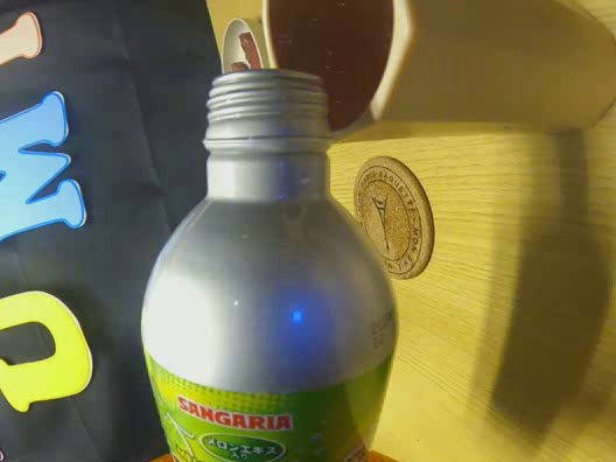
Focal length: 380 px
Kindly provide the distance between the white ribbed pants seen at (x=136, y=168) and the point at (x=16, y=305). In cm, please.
Not in the image.
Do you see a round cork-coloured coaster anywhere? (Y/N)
Y.
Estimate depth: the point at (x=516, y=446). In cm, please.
19.7 cm.
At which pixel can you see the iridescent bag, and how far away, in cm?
Can't see any iridescent bag.
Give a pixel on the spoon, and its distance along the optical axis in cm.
Not in view.
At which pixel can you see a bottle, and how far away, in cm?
(x=267, y=336), 7.0 cm
